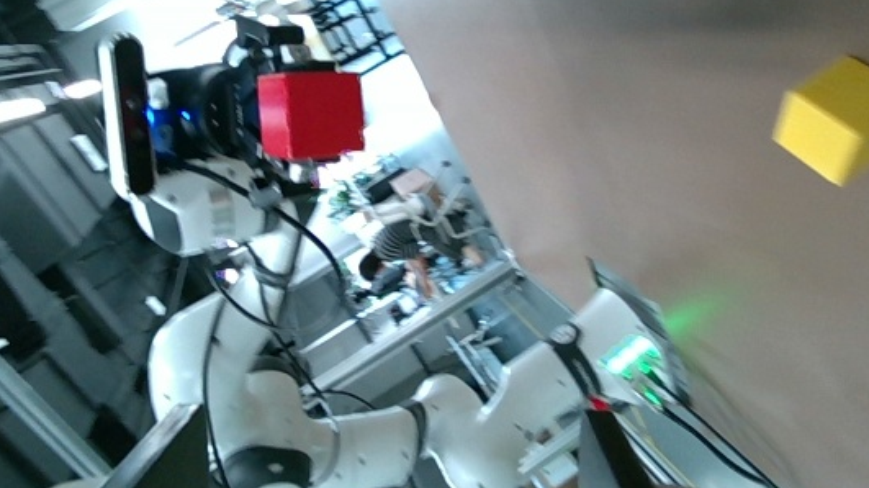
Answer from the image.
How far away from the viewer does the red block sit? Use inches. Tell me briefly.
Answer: 14.6 in.
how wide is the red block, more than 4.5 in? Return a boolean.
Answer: False
